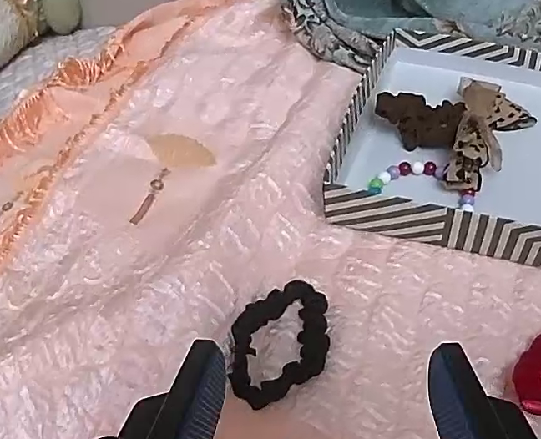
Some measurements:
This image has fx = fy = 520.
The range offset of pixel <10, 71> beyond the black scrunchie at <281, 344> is 13.7 inches.
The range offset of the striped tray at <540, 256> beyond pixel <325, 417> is 1.7 inches.
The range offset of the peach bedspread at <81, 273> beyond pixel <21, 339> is 2.1 inches.
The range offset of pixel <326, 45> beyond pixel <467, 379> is 15.4 inches.
